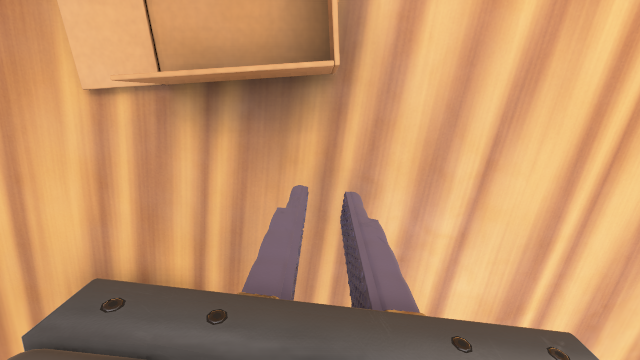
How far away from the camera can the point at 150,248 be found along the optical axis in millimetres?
258

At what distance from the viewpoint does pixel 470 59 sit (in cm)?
21.1

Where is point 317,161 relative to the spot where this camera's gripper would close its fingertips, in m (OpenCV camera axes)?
(-0.005, -0.033, 0.026)

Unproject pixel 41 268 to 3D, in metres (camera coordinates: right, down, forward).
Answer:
(-0.260, 0.083, 0.265)

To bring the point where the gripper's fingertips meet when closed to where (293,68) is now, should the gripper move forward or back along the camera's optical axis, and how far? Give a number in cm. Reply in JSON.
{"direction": "back", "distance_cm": 5.3}

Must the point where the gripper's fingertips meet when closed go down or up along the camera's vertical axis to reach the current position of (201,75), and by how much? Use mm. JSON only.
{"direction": "up", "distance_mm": 76}

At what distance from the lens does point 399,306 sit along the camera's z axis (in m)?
0.094

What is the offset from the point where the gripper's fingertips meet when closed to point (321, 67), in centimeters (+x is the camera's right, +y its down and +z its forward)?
(-0.3, -8.0, -5.0)

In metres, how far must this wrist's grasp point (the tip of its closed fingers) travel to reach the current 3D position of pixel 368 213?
0.057

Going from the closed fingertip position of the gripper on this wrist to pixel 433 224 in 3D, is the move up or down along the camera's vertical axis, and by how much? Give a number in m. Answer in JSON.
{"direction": "down", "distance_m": 0.022}

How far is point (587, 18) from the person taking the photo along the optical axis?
0.665 ft

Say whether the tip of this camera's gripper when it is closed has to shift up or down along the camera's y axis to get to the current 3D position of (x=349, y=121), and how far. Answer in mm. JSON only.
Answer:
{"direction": "up", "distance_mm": 64}

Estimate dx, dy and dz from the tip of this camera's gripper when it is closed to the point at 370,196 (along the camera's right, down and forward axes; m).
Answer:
(0.040, -0.003, 0.035)

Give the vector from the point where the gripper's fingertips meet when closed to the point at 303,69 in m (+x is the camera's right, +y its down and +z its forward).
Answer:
(-0.013, -0.081, -0.045)

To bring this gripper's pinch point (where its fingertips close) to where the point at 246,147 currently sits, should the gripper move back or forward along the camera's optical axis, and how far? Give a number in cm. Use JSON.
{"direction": "forward", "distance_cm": 2.4}

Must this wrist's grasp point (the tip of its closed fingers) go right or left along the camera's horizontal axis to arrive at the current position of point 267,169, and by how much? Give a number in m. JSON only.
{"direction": "left", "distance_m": 0.047}

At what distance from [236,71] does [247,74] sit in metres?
0.018

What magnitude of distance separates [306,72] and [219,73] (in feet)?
0.184

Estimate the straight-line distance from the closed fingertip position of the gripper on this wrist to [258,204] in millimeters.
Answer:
68

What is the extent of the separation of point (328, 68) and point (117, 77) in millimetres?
117
